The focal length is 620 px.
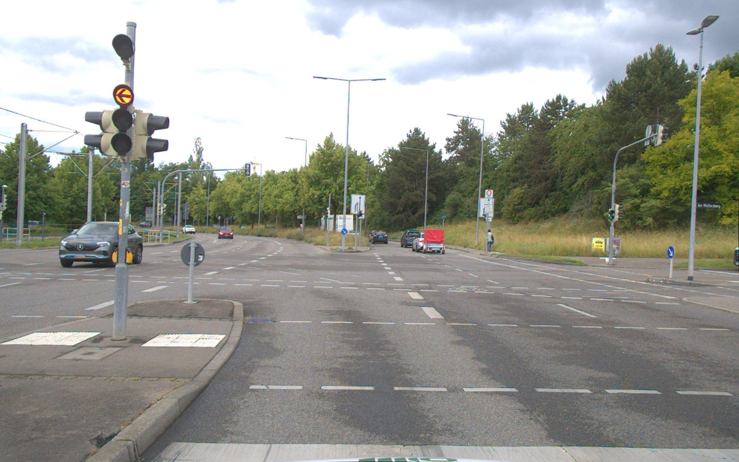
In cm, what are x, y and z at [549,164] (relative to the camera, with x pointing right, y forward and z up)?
(1956, 6971, 675)

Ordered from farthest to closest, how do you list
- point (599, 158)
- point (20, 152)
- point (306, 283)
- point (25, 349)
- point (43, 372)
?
point (20, 152) → point (599, 158) → point (306, 283) → point (25, 349) → point (43, 372)

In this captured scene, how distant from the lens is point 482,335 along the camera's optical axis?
8984mm

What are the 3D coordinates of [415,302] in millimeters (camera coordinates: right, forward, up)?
(826, 12973, -1497)

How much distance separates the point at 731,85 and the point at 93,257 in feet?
156

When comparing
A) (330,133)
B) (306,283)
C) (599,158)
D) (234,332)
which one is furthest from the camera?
(330,133)

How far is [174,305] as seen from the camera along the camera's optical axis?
1075 cm

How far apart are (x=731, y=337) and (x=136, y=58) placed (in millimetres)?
9301

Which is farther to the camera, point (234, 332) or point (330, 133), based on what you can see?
point (330, 133)

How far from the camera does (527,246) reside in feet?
147

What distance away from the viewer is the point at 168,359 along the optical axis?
693cm

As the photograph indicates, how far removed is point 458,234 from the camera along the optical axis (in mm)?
67270

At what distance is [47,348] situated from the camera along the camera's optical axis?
7.44 m

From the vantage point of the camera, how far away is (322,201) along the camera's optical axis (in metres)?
61.7

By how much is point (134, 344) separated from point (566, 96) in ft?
228

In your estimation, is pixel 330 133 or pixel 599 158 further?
pixel 330 133

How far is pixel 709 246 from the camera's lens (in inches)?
1492

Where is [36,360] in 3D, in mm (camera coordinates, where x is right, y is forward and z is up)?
(-3659, 6710, -1377)

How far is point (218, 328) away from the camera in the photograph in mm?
8968

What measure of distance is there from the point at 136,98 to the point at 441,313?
629 centimetres

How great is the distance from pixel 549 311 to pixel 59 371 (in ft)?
28.3

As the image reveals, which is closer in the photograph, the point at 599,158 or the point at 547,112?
the point at 599,158

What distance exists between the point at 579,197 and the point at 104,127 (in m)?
64.2
